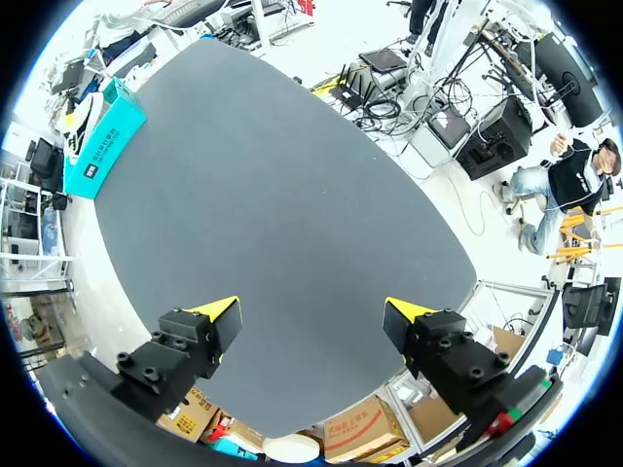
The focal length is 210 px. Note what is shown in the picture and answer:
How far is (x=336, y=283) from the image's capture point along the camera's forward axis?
1.164 ft

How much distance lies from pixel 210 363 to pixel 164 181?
46.2cm

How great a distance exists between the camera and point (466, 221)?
112.1 centimetres

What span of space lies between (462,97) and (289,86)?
46.61 inches

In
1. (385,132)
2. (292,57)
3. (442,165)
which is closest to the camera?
(385,132)

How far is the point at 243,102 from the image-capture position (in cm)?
38.8

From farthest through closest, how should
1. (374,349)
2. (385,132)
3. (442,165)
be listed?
(442,165)
(385,132)
(374,349)

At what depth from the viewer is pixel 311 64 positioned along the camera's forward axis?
1.24 m

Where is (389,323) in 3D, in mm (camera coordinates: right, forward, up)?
(43, 102, -54)

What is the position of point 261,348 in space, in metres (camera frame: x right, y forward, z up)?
(-0.103, 0.347, -0.237)

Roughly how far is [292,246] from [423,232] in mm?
252

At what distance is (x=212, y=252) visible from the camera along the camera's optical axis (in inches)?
14.30

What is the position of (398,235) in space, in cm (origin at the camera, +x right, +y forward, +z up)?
(15.8, 35.9, -1.4)

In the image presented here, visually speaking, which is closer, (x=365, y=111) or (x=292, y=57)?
(x=365, y=111)

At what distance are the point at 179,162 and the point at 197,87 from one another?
0.798 feet

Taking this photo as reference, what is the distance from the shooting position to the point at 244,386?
33.9 cm

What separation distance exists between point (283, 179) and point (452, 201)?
1.23 meters

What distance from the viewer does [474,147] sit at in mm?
919

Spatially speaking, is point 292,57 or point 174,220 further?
point 292,57

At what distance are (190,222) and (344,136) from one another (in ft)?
1.17

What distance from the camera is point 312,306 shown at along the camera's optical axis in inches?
13.87

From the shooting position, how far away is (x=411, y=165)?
1.05m
